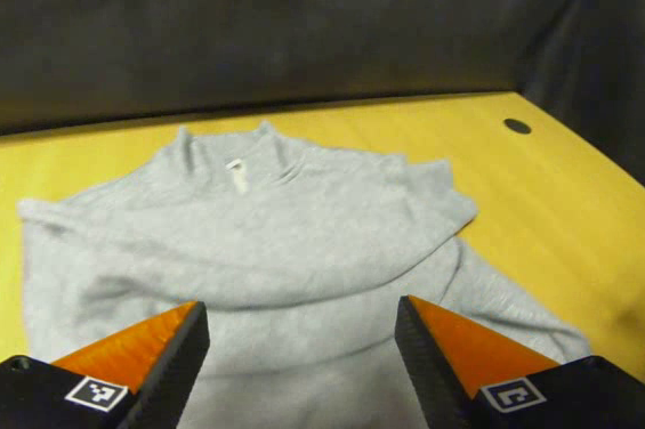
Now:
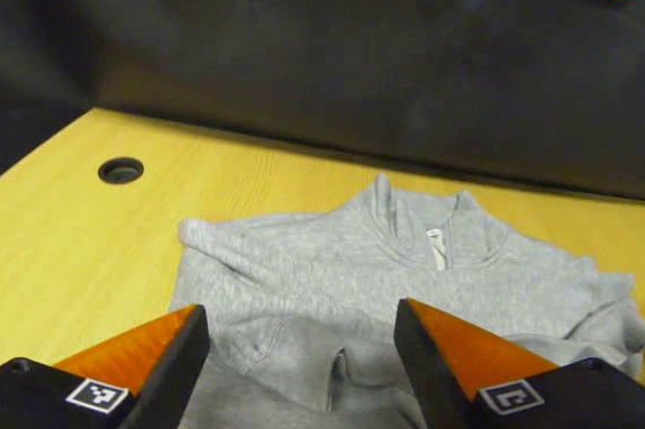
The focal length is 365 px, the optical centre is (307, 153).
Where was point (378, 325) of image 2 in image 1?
[182, 252]
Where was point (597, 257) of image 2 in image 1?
[421, 154]
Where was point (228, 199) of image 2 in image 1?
[61, 183]
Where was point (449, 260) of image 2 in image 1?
[251, 184]
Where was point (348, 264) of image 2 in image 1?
[158, 208]
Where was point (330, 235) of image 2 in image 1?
[139, 189]
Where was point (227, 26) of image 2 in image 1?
[25, 41]
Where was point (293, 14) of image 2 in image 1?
[70, 15]
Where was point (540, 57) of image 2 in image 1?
out of view
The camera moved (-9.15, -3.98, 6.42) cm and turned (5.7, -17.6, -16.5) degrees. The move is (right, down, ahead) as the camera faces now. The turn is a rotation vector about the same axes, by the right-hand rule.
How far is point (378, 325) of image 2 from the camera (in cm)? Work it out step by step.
Match in image 1: (182, 252)
Lens distortion: too large to triangulate
Estimated depth ≈ 24.0 cm
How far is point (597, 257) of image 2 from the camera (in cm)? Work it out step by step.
Match in image 1: (421, 154)
Lens distortion: too large to triangulate
Estimated depth ≈ 33.2 cm
